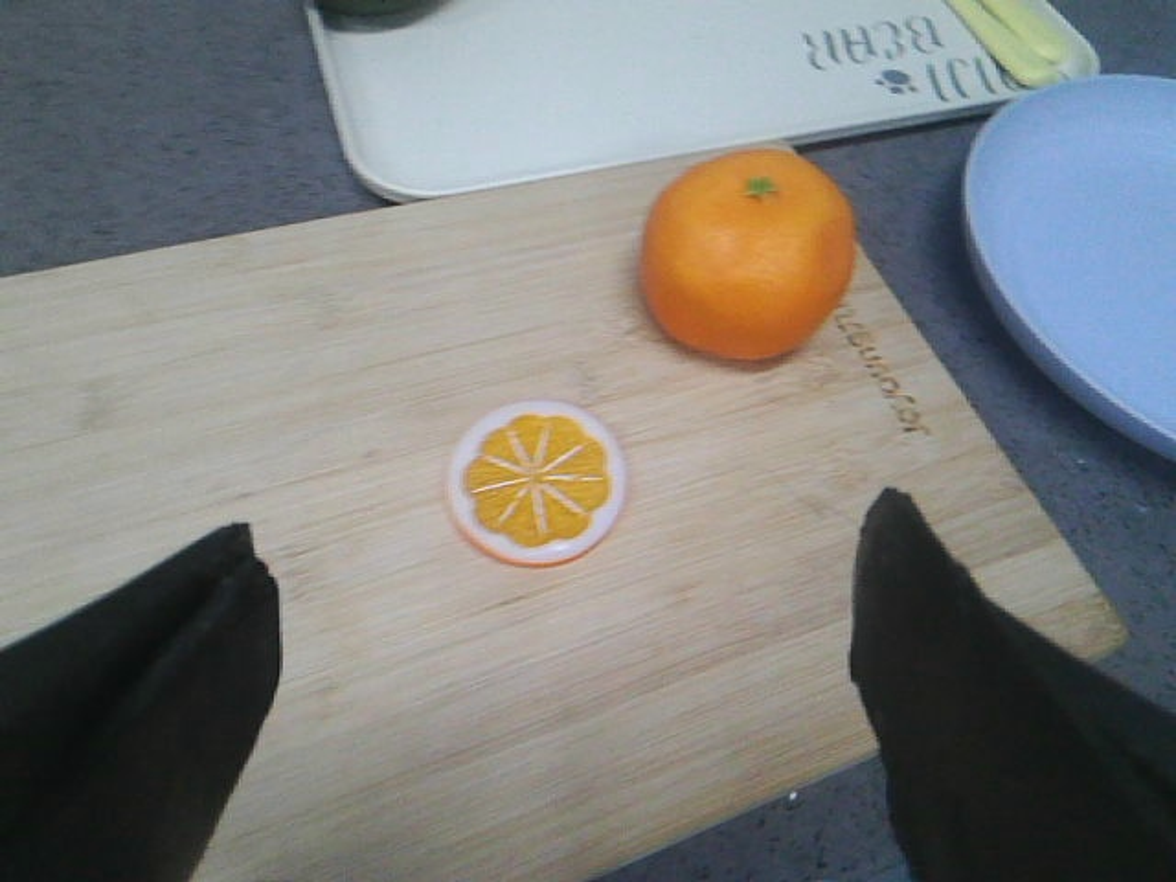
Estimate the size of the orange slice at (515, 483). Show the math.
Real size: about 5.6 cm
Opposite edges: (447, 483), (625, 483)
Size in pixels = 625 - 447 = 178 px
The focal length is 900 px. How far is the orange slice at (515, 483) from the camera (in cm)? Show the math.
Depth = focal length * real size / size in pixels = 900 * 5.6 / 178 = 28.3 cm
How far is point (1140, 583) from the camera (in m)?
0.303
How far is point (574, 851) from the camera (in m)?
0.229
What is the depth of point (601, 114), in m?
0.411
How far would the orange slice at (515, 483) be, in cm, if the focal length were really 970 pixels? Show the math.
Depth = focal length * real size / size in pixels = 970 * 5.6 / 178 = 30.5 cm
